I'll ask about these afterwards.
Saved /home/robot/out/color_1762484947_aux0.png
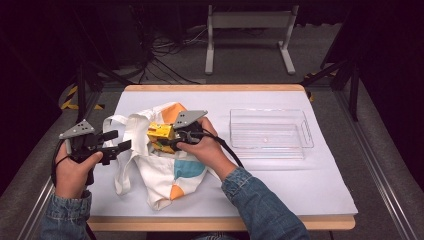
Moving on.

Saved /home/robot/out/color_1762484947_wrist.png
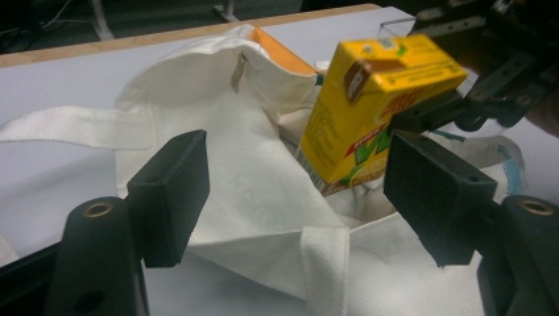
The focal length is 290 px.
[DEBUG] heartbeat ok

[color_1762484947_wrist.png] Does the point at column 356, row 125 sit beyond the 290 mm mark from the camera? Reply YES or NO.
NO.
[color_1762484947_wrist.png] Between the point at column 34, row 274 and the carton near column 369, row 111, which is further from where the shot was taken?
The carton near column 369, row 111.
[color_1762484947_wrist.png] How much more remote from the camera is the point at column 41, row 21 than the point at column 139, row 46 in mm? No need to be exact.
1043 mm.
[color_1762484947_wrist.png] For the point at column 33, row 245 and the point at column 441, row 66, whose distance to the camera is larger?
The point at column 33, row 245.
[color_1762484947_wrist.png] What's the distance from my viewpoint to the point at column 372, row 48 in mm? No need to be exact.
159 mm.
